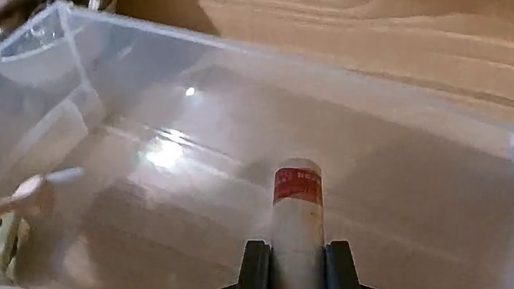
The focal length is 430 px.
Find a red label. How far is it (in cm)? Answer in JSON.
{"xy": [293, 182], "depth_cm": 13.1}
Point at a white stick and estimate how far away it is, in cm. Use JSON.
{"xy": [297, 286], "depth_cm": 10.9}
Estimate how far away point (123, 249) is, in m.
0.194
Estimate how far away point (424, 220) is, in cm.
19.7
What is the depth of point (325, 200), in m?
0.213
